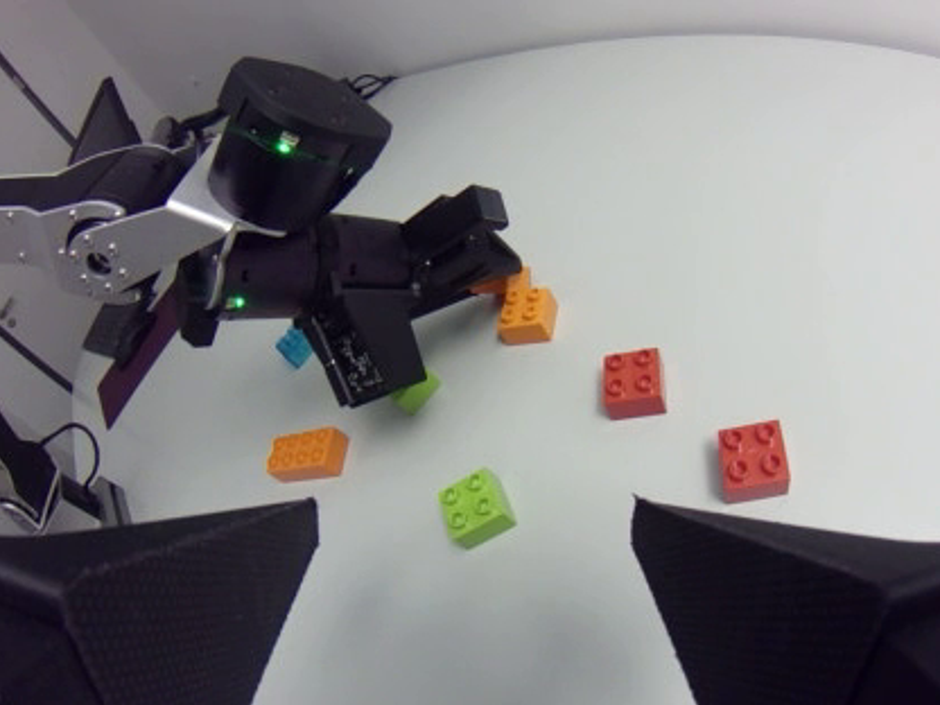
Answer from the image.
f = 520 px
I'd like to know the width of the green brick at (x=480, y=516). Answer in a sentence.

Width-wise, the green brick at (x=480, y=516) comes in at 1.4 inches.

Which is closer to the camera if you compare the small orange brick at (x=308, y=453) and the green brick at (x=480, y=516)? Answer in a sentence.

Comparing the small orange brick at (x=308, y=453) with the green brick at (x=480, y=516), the nearer to the camera is the green brick.

